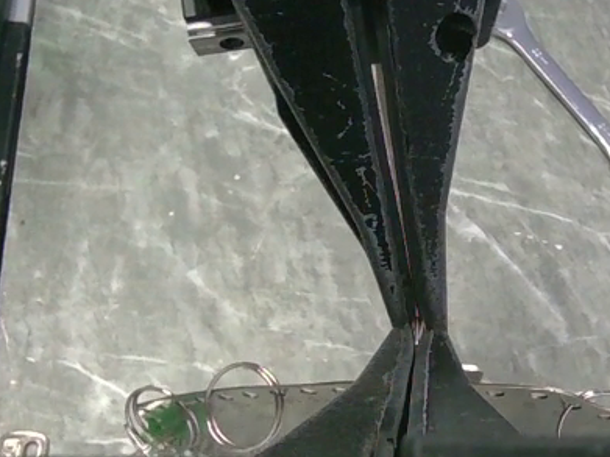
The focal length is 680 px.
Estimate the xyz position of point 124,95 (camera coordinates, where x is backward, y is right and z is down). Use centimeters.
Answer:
(-44.6, -10.6, -8.0)

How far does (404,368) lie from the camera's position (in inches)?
4.71

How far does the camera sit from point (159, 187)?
416 millimetres

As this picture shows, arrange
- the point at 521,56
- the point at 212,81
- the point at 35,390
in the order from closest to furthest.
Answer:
1. the point at 35,390
2. the point at 212,81
3. the point at 521,56

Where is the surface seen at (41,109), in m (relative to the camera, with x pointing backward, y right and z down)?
(-0.433, -0.148, -0.068)

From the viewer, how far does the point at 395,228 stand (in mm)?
143

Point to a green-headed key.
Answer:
(164,425)

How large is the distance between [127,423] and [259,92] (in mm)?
222

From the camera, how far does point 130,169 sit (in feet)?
1.379

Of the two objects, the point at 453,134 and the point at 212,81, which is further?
the point at 212,81

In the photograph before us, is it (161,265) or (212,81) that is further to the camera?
(212,81)

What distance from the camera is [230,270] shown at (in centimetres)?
39.5

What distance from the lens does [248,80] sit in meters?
0.463

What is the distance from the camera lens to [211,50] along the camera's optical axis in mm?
183

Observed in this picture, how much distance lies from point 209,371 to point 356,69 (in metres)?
0.266

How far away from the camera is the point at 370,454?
0.267 feet

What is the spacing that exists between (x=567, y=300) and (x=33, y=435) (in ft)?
0.991

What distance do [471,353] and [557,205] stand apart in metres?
0.133
